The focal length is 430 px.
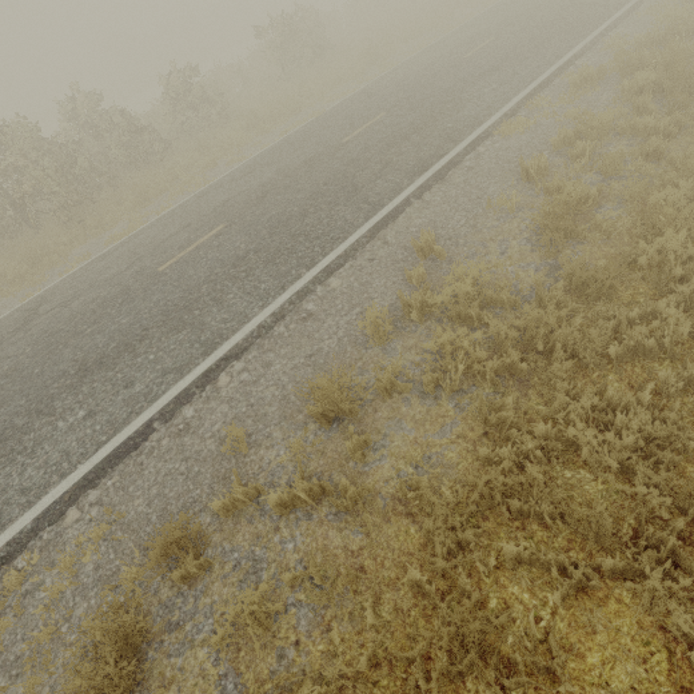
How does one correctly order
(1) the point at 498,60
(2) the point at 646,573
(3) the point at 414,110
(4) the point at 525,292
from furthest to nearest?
(1) the point at 498,60 → (3) the point at 414,110 → (4) the point at 525,292 → (2) the point at 646,573

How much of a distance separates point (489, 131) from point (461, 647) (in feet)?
30.7

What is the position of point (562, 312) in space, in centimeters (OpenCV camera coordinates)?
(223, -36, 432)

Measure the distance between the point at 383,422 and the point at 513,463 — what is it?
1.51 m

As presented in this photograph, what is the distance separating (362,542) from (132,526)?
2710 millimetres

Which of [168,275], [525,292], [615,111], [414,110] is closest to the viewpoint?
[525,292]

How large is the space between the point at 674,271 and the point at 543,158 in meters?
3.58

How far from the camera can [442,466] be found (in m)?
4.30

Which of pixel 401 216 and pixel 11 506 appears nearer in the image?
pixel 11 506

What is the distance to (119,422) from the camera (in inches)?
239

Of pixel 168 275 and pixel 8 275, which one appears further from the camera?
pixel 8 275

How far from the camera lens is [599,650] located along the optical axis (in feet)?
10.0

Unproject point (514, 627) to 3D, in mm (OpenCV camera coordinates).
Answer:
(1275, 2116, 3315)

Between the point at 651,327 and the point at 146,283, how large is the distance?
8.58m

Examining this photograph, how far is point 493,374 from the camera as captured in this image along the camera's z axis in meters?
4.57

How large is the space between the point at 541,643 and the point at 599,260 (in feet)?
14.7

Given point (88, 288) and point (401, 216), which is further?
point (88, 288)

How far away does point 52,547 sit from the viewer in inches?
203

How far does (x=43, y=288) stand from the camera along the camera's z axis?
11.3 metres

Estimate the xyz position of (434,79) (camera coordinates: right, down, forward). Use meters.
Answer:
(2.68, -8.18, 12.49)
